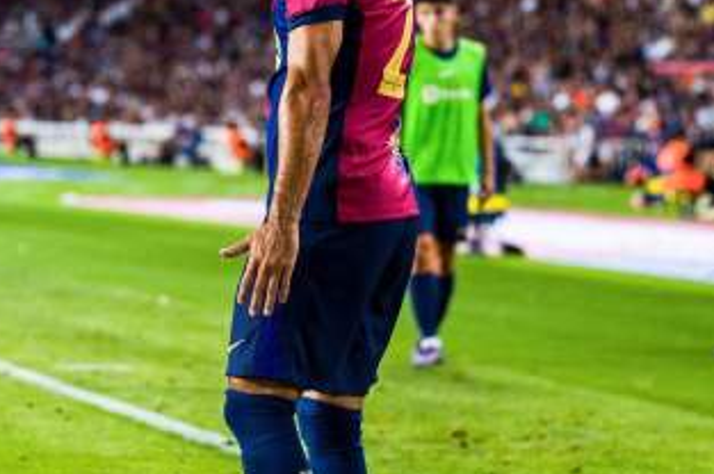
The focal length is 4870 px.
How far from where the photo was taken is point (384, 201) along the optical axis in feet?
41.6

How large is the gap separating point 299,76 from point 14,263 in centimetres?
3199

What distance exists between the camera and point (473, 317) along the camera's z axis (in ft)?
117

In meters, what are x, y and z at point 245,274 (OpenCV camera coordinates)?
(-0.28, 0.10, 12.32)

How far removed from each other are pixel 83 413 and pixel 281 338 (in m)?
11.2

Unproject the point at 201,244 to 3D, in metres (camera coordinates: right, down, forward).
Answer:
(-1.62, 0.08, 50.84)

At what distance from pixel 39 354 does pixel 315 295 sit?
1634cm

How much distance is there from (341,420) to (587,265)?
113ft

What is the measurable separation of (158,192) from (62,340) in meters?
45.8

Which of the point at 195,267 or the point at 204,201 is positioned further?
the point at 204,201

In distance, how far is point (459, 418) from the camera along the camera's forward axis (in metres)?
24.0

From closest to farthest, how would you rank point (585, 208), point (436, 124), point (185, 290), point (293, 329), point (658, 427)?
point (293, 329) → point (658, 427) → point (436, 124) → point (185, 290) → point (585, 208)

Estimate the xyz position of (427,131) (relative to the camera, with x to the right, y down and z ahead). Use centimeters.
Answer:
(41, -61, 2813)

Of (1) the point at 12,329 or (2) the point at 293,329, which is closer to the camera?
(2) the point at 293,329

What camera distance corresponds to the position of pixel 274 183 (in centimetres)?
1221

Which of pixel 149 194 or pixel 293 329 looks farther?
pixel 149 194

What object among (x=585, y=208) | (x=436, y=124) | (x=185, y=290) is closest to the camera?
(x=436, y=124)

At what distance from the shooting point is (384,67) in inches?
492

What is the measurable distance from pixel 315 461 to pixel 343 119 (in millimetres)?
1030

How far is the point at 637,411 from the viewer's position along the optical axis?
24.9 meters

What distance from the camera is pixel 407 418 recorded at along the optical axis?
23.9 metres

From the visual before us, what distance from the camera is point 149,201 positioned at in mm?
70123

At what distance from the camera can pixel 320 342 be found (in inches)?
494
